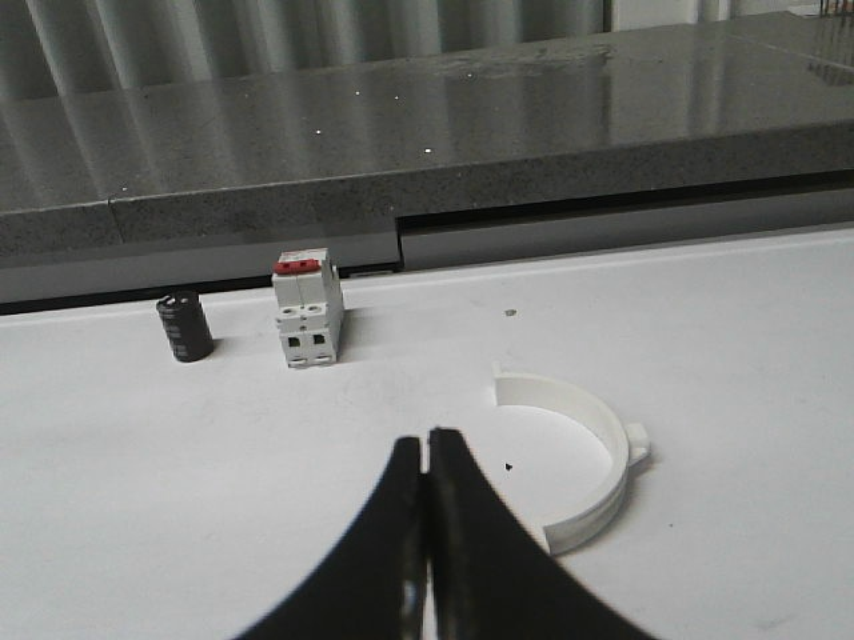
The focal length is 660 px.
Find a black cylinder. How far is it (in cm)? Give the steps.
Pixel: (182, 316)
Endpoints: (174, 294), (196, 358)
Span in pixels = √((196 - 174)² + (358 - 294)²) = 68 px
Physical span ≈ 5.1 cm
Distance = focal length × physical span / span in pixels = 660 × 5.1 / 68 = 49.5 cm
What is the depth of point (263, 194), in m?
0.53
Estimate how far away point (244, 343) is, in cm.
51.3
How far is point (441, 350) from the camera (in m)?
0.47
